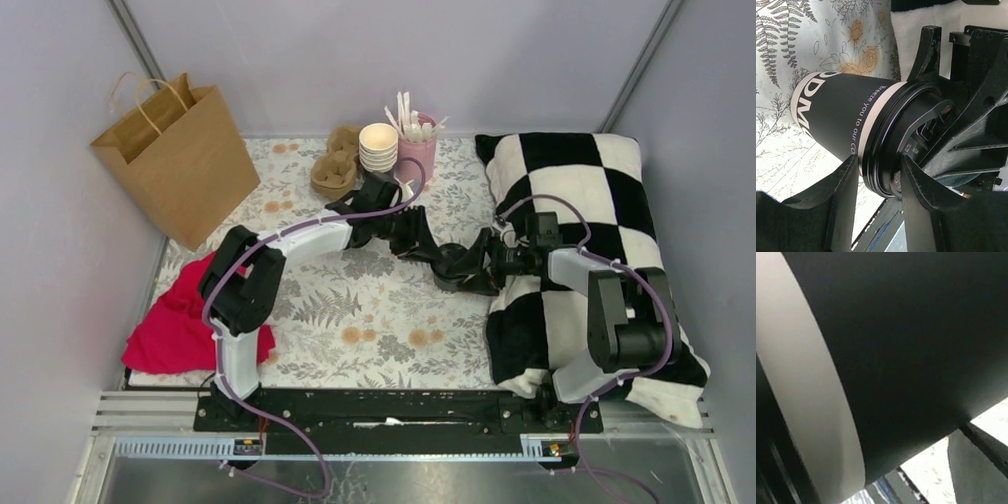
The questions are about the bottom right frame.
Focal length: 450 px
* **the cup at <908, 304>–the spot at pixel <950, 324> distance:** 1.1 centimeters
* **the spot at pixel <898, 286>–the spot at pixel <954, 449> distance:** 6.5 centimeters
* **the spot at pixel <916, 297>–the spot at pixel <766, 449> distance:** 4.3 centimeters
